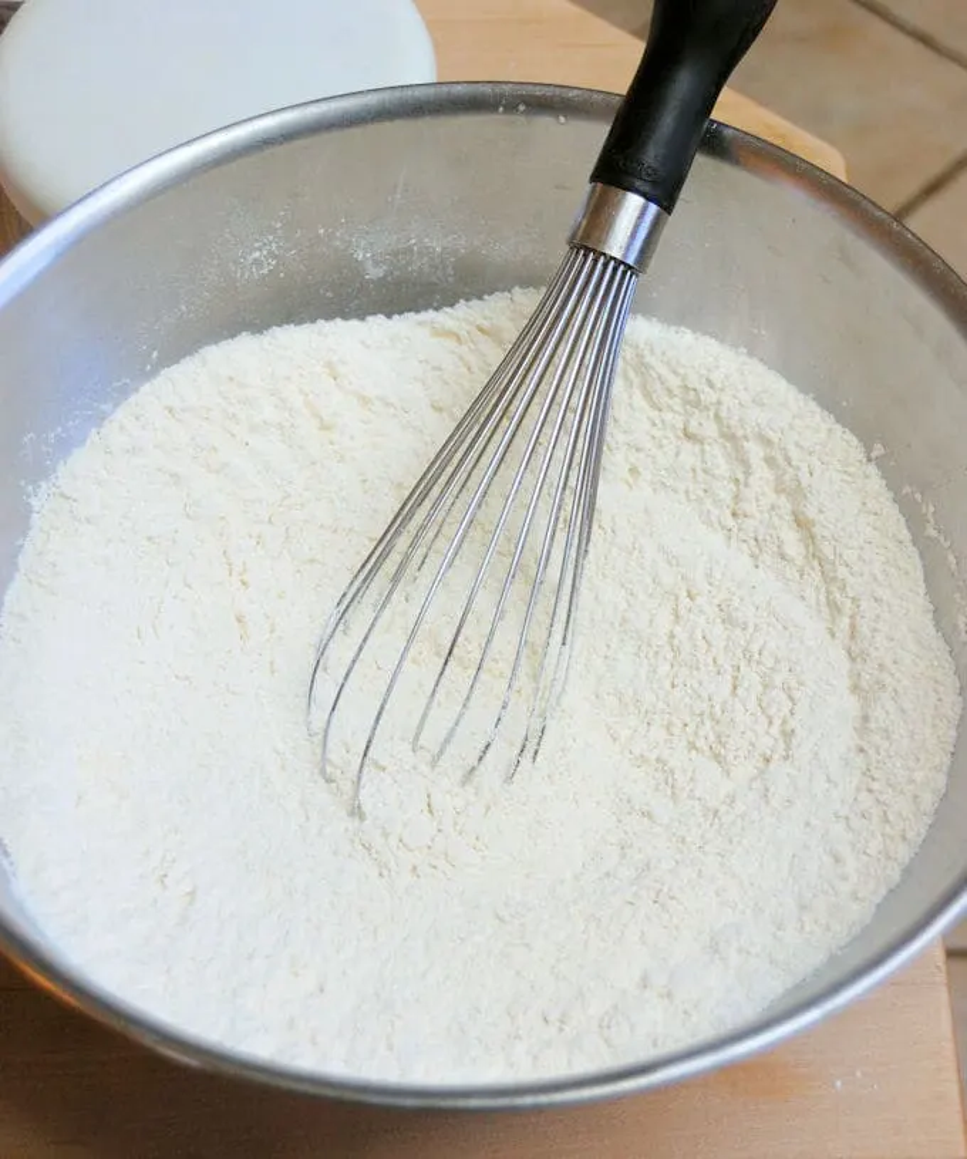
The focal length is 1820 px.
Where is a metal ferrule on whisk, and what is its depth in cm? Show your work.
Position in the image: (619, 225)
Edge pixels: (582, 209), (657, 242)
Apparent size = sqrt((657 - 582)^2 + (242 - 209)^2) = 82 px
Actual size: about 2.1 cm
Depth = focal length * actual size / apparent size = 1820 * 2.1 / 82 = 46.6 cm
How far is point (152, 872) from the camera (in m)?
0.46
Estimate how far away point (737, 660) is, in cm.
49.3
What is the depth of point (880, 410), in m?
0.52
